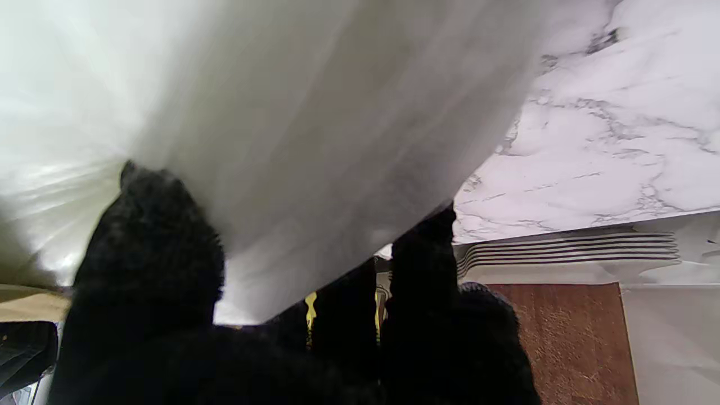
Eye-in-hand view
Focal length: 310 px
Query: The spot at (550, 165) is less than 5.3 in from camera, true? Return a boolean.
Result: false
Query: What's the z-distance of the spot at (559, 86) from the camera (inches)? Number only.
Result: 6.1
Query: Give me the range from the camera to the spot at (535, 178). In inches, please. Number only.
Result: 9.7
